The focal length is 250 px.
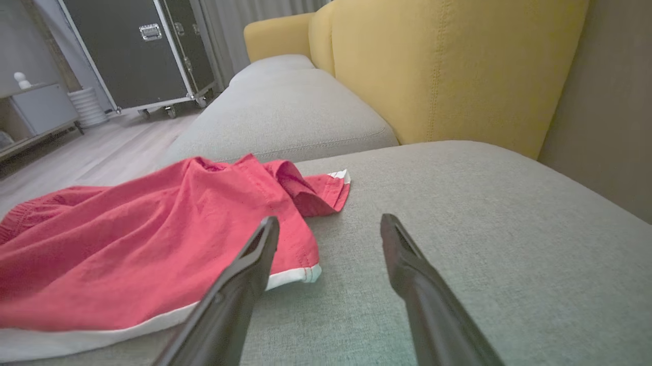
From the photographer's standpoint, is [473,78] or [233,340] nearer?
[233,340]

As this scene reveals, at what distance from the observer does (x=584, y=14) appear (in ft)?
1.305

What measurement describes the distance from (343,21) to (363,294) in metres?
1.150

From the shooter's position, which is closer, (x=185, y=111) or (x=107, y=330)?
(x=107, y=330)

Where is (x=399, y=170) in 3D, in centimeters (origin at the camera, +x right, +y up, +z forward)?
(9.6, 4.4, 33.2)

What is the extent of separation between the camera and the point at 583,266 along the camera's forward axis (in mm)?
178

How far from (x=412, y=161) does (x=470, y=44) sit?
9.69 inches

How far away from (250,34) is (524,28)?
8.016ft

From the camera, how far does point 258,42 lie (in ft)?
7.468

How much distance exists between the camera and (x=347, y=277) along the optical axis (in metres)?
0.189

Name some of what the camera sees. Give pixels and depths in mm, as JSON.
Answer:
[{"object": "garment", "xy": [154, 248], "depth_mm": 186}, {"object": "black wheeled case", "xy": [137, 51], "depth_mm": 1943}]

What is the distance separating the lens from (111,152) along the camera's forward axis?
1724mm

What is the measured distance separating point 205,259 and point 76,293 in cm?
8.4

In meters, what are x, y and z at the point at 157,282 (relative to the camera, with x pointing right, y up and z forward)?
(-0.115, -0.054, 0.169)

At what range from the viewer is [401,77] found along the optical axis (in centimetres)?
53.9

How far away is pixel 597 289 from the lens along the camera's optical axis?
162 mm

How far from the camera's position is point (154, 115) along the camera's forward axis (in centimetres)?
252.2

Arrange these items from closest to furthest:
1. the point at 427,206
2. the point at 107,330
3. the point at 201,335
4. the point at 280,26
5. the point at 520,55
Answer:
the point at 201,335
the point at 107,330
the point at 427,206
the point at 520,55
the point at 280,26
